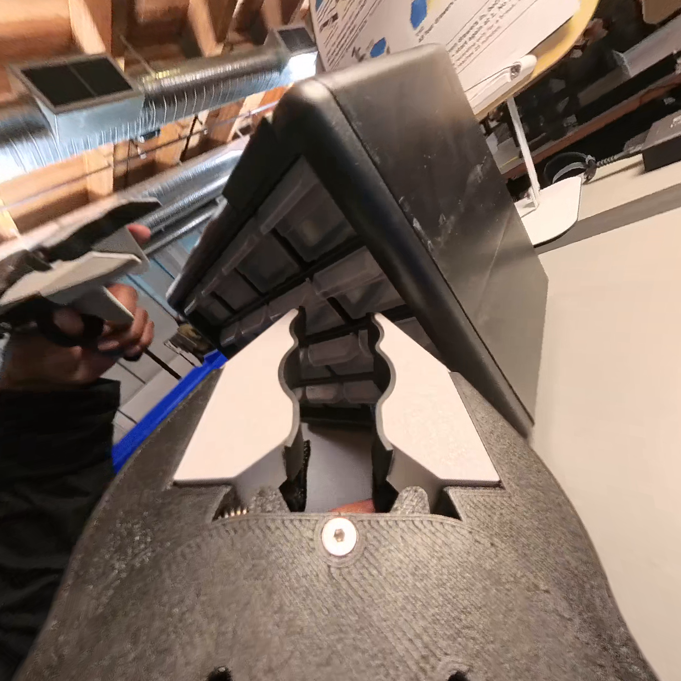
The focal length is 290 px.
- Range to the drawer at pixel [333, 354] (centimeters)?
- The camera is 21.4cm from the drawer at pixel [333, 354].
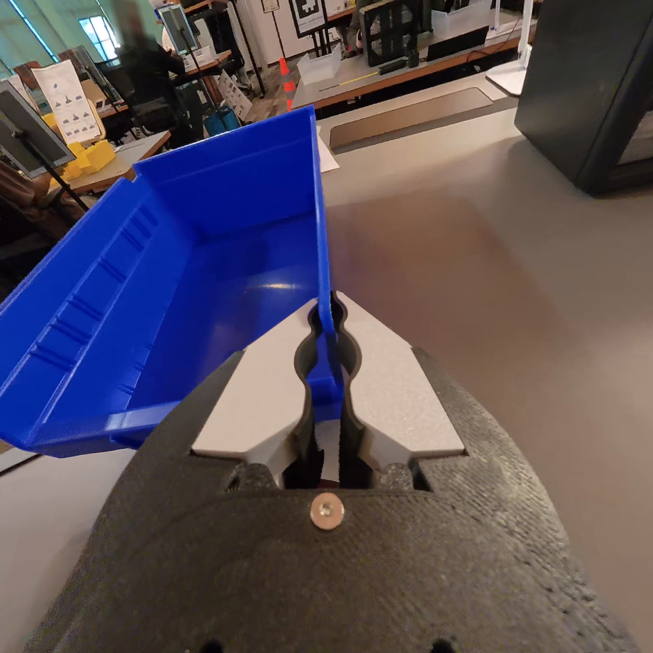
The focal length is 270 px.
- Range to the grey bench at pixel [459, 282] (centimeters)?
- The camera is 22.7cm from the grey bench at pixel [459, 282].
